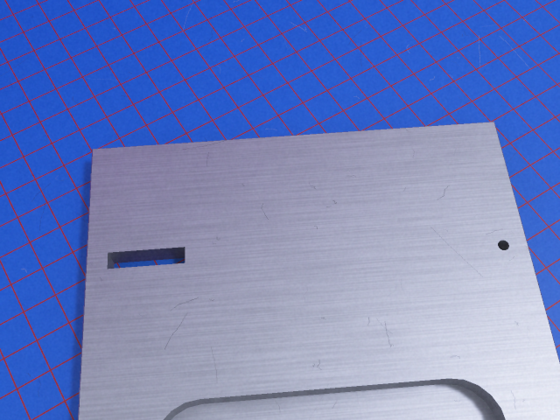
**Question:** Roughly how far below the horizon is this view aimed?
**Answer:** 63°

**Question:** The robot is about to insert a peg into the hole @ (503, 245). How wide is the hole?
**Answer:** 0.004 m

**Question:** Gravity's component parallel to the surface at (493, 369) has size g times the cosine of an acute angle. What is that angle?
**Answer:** 90°

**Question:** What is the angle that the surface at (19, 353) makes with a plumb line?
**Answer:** 90°

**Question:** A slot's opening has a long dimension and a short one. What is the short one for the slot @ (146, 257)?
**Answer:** 0.007 m

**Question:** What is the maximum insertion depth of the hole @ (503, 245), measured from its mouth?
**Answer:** 0.007 m

